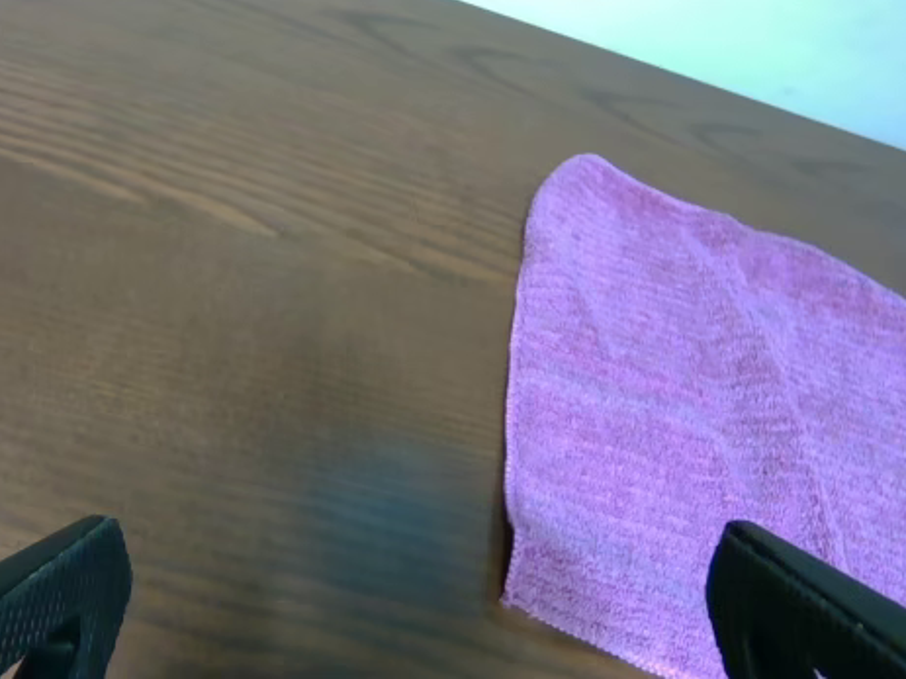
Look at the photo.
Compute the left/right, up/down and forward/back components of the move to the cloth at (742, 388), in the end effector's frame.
Measured from the fingertips in gripper coordinates, the cloth at (742, 388) lies 17.3 centimeters to the right, 10.2 centimeters down and 21.3 centimeters forward.
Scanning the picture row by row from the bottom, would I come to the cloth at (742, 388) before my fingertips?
No.
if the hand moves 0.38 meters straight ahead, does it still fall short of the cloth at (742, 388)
No
